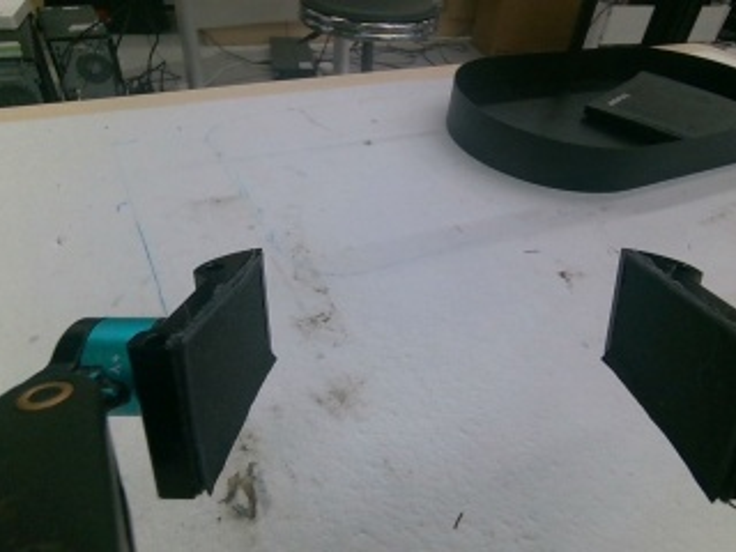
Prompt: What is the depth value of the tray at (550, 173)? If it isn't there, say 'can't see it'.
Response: 11.6 inches

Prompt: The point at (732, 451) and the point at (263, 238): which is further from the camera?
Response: The point at (263, 238)

